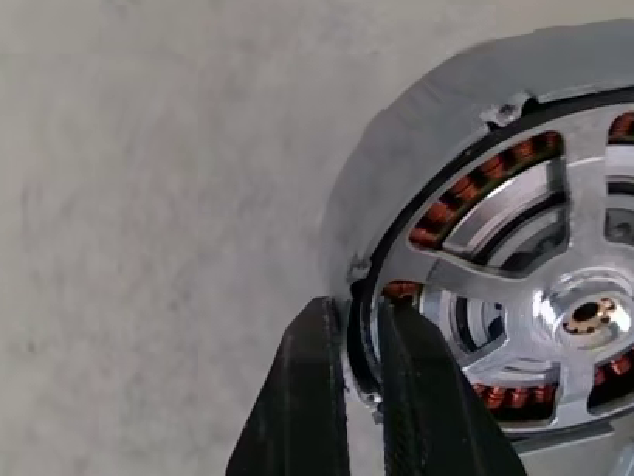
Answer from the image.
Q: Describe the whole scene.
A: A round, silver-grey motor-like part with open spokes and copper windings sits at the right, partly cut off by the edge of the photo. Two dark gripper fingers reach up from the bottom, with the part's rim between them. The rest of the view is a plain, pale grey surface.
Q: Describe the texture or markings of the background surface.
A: It is pale grey with faint, blurry darker mottling.
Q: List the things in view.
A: A round metal motor-like part with copper coils, two black gripper fingers and a pale grey surface are in view.
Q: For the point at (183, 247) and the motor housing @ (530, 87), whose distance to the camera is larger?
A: The point at (183, 247)
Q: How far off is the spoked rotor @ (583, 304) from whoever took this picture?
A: Approximately 0.108 m
